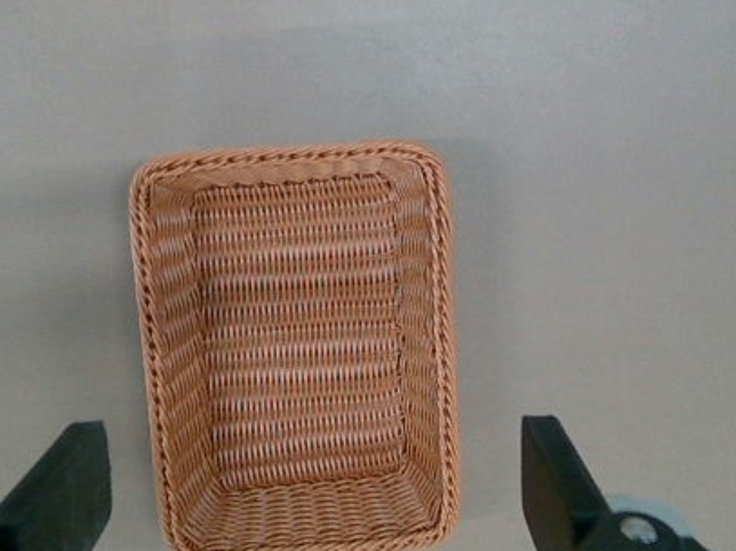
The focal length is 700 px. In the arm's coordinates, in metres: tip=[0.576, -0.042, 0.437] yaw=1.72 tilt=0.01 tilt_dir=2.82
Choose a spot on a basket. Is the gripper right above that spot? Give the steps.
Basket: pixel (150, 356)
Where the gripper would land: (341, 193)
Gap right in the image: about -0.154 m
Gap up in the image: about -0.121 m
Image right, in the arm's axes = (cos(yaw), sin(yaw)) = (cos(1.72), sin(1.72)) = (-0.149, 0.989)
Image up, in the arm's axes = (-sin(yaw), cos(yaw)) = (-0.989, -0.149)
Move = gap right * image right + gap up * image up = -0.154 * (-0.149, 0.989) + (-0.121) * (-0.989, -0.149) = (0.143, -0.134) m
Goal = tip + move = (0.576, -0.042) + (0.143, -0.134) = (0.719, -0.176) m
Distance to move = sqrt(0.143^2 + (-0.134)^2) = 0.196 m
Lined up (within 0.02 m)? 0.196 >= 0.02, so no
